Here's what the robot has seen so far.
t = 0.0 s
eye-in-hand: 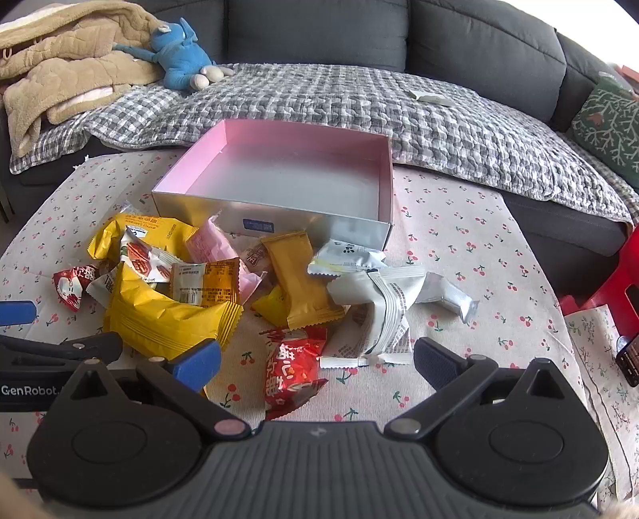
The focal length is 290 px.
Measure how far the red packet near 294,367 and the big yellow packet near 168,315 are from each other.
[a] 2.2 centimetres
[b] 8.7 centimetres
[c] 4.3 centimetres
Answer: [b] 8.7 centimetres
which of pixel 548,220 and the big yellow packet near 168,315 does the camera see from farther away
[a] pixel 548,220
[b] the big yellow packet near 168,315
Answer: [a] pixel 548,220
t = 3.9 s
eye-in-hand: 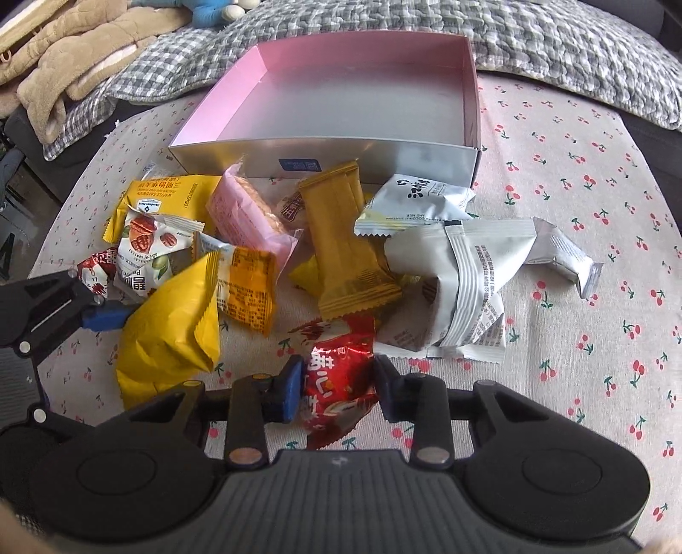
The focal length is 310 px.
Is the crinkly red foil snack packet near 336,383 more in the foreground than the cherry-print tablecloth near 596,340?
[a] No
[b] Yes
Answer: [b] Yes
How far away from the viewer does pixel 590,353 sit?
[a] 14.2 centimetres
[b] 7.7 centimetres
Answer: [a] 14.2 centimetres
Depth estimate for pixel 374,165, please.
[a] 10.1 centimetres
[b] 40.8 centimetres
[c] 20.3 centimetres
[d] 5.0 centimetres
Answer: [c] 20.3 centimetres
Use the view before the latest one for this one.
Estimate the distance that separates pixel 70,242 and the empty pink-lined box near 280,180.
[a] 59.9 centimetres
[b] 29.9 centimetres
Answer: [b] 29.9 centimetres
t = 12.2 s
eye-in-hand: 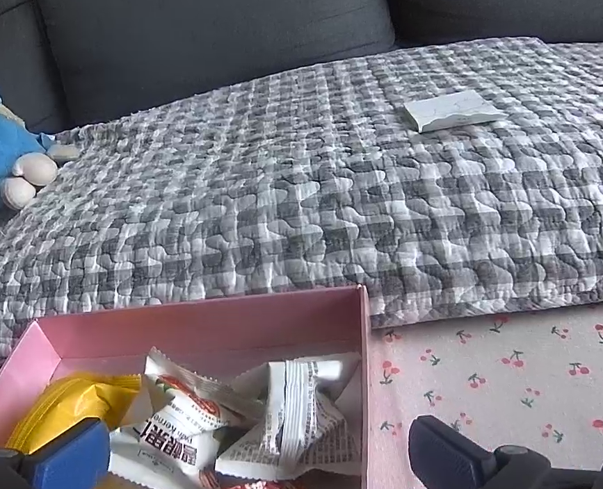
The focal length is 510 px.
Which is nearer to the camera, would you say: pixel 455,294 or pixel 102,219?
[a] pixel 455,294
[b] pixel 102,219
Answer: [a] pixel 455,294
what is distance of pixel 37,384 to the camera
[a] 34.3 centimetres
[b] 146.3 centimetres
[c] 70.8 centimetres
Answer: [a] 34.3 centimetres
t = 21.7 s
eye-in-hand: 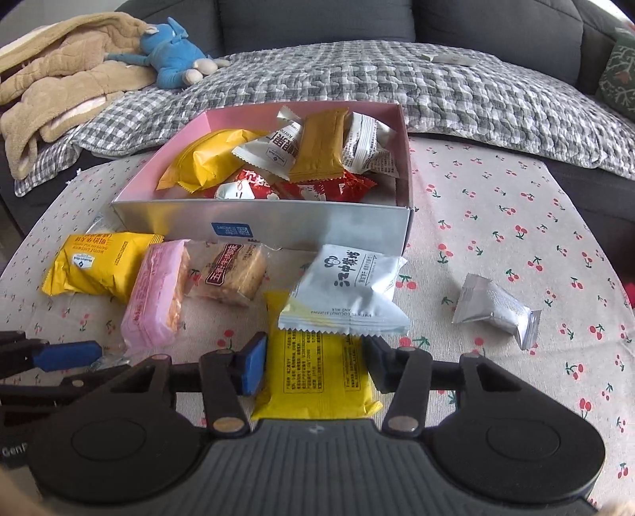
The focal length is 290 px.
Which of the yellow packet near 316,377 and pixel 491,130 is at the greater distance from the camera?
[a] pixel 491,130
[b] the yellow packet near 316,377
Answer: [a] pixel 491,130
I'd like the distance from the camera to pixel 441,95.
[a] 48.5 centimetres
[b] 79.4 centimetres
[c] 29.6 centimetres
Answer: [c] 29.6 centimetres
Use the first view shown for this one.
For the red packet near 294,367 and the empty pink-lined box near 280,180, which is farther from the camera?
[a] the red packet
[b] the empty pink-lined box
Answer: [b] the empty pink-lined box
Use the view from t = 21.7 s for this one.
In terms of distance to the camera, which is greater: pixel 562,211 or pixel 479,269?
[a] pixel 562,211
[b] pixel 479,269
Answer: [a] pixel 562,211
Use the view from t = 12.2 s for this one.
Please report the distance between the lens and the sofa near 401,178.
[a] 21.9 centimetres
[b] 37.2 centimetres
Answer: [b] 37.2 centimetres
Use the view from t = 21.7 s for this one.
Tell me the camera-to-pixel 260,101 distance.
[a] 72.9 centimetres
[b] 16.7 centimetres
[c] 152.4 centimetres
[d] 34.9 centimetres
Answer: [d] 34.9 centimetres
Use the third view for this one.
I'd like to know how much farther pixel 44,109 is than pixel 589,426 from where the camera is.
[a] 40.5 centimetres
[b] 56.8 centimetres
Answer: [b] 56.8 centimetres
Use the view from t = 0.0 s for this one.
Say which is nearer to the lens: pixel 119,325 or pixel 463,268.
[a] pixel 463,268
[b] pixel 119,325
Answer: [b] pixel 119,325
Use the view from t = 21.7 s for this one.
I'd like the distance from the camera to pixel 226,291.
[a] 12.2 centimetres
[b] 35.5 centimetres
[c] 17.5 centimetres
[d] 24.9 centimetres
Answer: [c] 17.5 centimetres
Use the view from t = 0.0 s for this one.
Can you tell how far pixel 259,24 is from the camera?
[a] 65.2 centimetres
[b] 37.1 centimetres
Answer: [a] 65.2 centimetres
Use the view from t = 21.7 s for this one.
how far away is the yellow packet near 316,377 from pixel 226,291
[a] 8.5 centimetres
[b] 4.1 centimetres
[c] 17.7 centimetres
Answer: [a] 8.5 centimetres
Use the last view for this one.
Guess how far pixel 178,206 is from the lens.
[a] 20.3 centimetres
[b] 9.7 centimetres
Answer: [a] 20.3 centimetres
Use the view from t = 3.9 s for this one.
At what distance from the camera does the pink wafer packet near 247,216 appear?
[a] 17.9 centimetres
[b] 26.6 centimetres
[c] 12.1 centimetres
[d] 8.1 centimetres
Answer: [a] 17.9 centimetres
